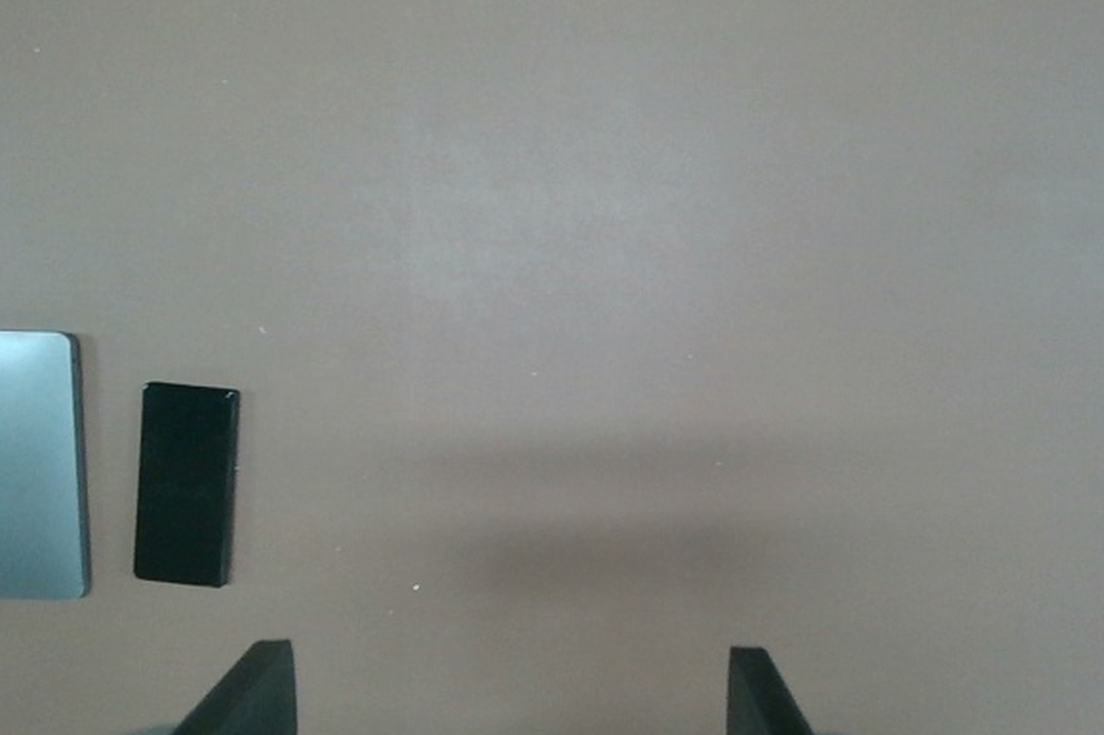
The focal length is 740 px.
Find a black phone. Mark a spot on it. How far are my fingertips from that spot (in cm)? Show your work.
Where the fingertips would meet: pixel (519, 663), depth ≈ 16.4 cm
Black phone: pixel (189, 425), depth ≈ 56.6 cm
Ahead = object depth − fingertip depth = 56.6 − 16.4 = 40.2 cm
Right of the fingertips ≈ -28.2 cm
Down from the fingertips ≈ -3.6 cm
Distance = √(ahead² + right² + down²) = √(40.2² + (-28.2)² + (-3.6)²) = 49.2 cm
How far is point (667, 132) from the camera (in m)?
0.55
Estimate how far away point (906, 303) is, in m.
0.56
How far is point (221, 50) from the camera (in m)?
0.54
